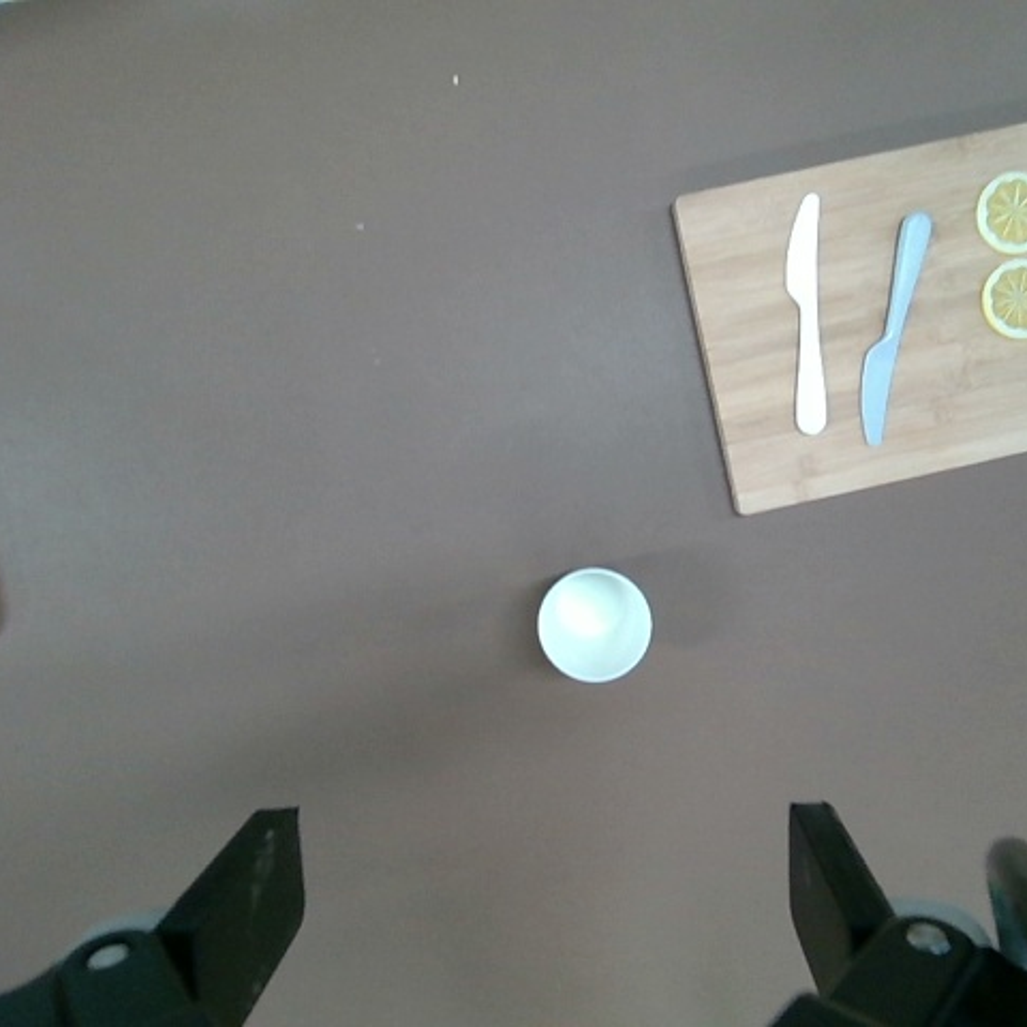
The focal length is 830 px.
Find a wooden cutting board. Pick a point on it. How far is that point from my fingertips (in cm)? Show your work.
Where the fingertips would meet: at (545, 818), depth ≈ 16.4 cm
Wooden cutting board: at (918, 313), depth ≈ 62.5 cm
Ahead = object depth − fingertip depth = 62.5 − 16.4 = 46.1 cm
Right of the fingertips ≈ 25.3 cm
Down from the fingertips ≈ -21.4 cm
Distance = √(ahead² + right² + down²) = √(46.1² + 25.3² + (-21.4)²) = 56.8 cm
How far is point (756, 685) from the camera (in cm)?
64.9
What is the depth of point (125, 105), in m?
0.597
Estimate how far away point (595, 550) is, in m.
0.636
